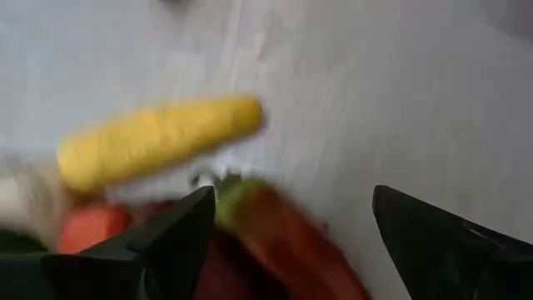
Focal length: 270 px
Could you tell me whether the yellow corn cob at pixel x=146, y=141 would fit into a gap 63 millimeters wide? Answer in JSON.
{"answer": true}
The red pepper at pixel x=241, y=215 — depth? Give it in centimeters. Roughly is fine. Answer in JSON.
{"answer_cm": 14}
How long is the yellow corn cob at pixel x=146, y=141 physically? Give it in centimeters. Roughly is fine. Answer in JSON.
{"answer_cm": 12}
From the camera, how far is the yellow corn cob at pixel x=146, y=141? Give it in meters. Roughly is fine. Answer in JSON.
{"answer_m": 0.15}
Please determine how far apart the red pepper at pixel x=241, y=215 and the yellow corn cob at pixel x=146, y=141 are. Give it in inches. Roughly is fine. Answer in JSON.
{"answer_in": 3}
